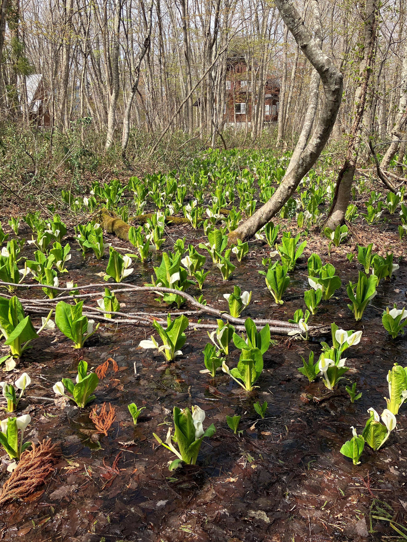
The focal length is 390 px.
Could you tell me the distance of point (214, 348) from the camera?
2023 millimetres

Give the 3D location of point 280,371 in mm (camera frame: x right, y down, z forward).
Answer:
(439, 569, 2207)

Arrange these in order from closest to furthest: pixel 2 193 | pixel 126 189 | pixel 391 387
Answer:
1. pixel 391 387
2. pixel 2 193
3. pixel 126 189

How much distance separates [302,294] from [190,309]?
1.01 m

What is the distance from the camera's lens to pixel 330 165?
7.56 meters

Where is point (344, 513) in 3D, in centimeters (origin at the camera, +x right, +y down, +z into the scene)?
(48, 82, 133)

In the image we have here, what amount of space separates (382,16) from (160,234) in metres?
3.50

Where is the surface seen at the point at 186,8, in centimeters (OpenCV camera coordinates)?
(-52, -804, 1174)

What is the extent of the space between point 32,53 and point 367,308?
22.9 meters

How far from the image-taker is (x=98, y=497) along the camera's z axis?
140 cm

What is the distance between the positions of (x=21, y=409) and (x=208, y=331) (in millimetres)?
1204

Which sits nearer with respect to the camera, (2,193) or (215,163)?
(2,193)

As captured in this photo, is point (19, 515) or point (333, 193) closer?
point (19, 515)

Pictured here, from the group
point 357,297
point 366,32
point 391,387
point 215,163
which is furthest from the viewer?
point 215,163

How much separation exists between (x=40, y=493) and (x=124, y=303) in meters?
1.81

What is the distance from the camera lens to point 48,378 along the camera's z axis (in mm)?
2117

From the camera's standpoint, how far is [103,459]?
5.13 ft

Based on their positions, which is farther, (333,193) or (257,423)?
(333,193)

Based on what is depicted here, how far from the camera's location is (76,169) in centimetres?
674

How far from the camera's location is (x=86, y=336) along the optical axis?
243 cm

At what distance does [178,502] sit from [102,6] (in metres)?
10.3

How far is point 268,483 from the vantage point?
1458 mm

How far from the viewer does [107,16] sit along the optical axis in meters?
9.35
